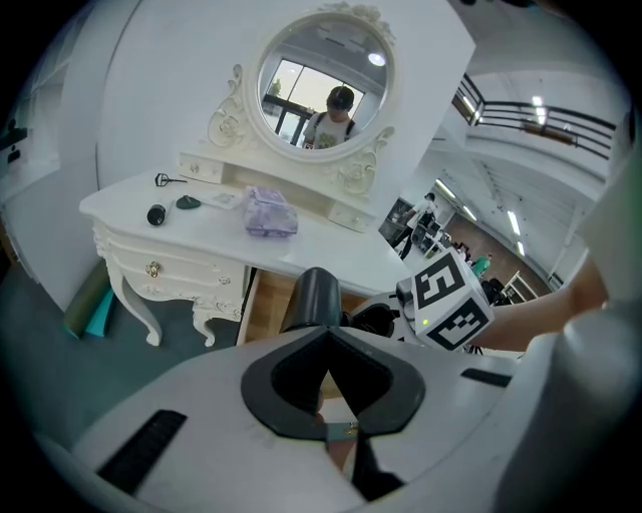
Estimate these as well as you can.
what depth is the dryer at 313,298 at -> 6.5in
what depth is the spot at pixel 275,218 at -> 11.0in
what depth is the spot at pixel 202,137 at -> 14.8in
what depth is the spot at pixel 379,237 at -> 24.5in
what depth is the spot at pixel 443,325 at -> 4.1in
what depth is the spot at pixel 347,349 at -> 2.6in
